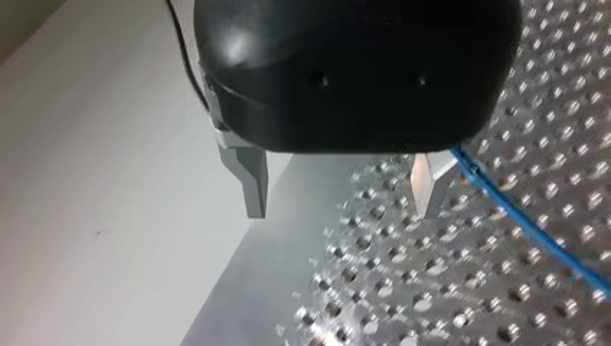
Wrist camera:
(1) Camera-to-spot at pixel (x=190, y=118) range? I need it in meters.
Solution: Somewhere near 1.39 m.
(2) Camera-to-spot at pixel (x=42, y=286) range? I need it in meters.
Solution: Somewhere near 1.18 m.
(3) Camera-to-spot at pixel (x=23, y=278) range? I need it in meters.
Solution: Somewhere near 1.21 m.
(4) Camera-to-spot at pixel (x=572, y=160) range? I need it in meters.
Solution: Somewhere near 0.24 m.
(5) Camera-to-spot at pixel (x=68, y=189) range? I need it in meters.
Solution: Somewhere near 1.36 m.
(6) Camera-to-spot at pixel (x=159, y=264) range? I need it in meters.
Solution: Somewhere near 1.12 m.
